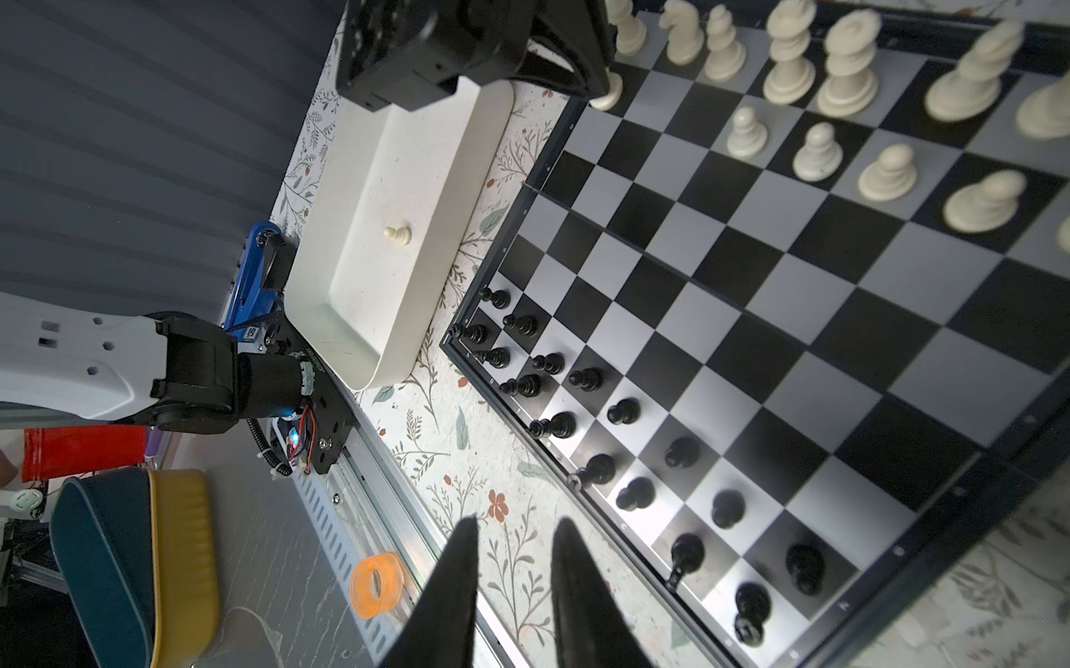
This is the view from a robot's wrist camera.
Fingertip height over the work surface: 134 mm
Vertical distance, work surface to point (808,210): 22 mm
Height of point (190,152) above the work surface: 88 mm
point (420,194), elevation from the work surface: 0 mm
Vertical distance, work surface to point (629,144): 21 mm
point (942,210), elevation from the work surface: 22 mm
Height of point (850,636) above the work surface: 23 mm
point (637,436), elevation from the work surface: 21 mm
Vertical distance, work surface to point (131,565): 85 mm
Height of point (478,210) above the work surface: 0 mm
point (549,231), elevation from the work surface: 21 mm
